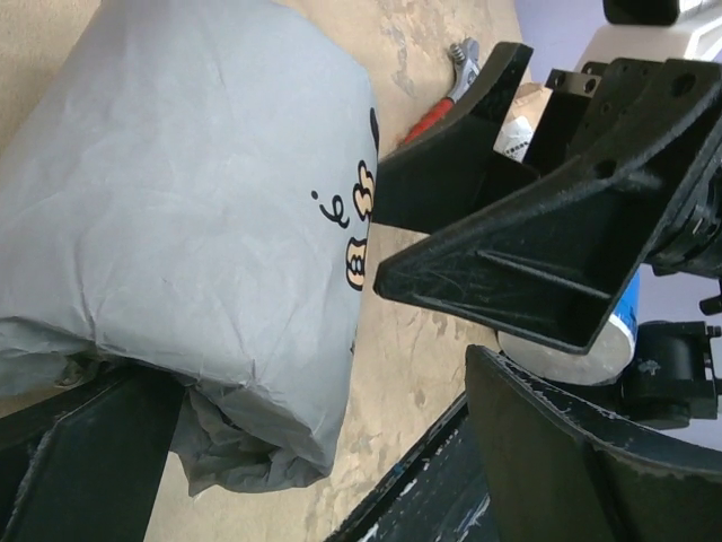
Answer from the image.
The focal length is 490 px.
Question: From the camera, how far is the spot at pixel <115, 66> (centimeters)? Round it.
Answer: 12 centimeters

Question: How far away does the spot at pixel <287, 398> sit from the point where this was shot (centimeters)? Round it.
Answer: 11 centimeters

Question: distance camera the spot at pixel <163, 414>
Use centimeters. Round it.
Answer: 13 centimeters

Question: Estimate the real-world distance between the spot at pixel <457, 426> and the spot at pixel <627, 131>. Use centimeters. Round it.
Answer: 27 centimeters

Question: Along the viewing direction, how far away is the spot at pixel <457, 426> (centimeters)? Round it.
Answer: 37 centimeters

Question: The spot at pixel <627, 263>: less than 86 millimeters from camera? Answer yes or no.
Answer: No

